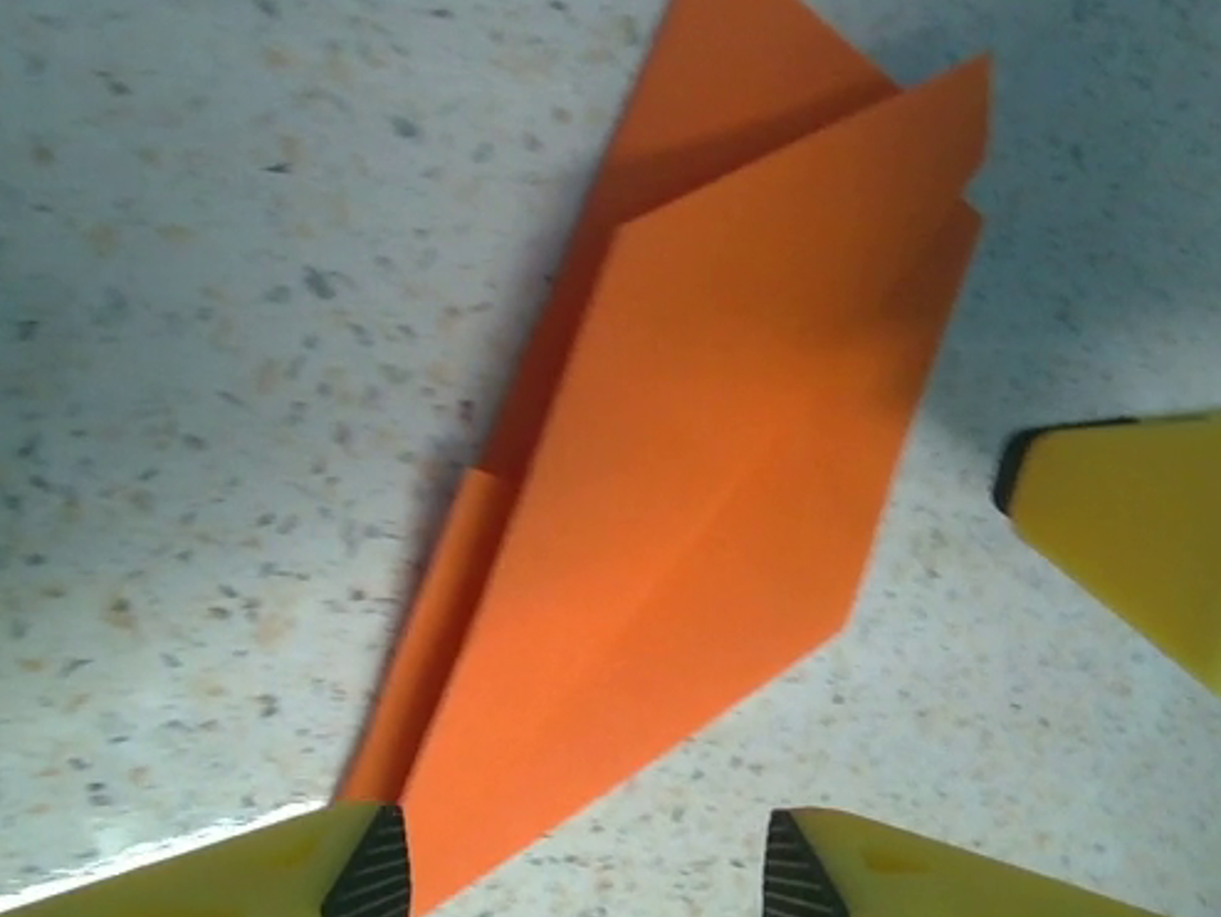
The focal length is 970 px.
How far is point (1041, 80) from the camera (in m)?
0.218
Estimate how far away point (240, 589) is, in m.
0.135
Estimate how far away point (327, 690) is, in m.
0.144
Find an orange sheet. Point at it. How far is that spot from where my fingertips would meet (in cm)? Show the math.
Where the fingertips would meet: pixel (586, 851), depth ≈ 9.3 cm
Orange sheet: pixel (658, 535), depth ≈ 16.8 cm
Forward = object depth - fingertip depth = 16.8 - 9.3 = 7.5 cm
Right of the fingertips ≈ 1.4 cm
Down from the fingertips ≈ -2.8 cm
Straight-line distance = sqrt(forward^2 + right^2 + down^2) = sqrt(7.5^2 + 1.4^2 + (-2.8)^2) = 8.1 cm
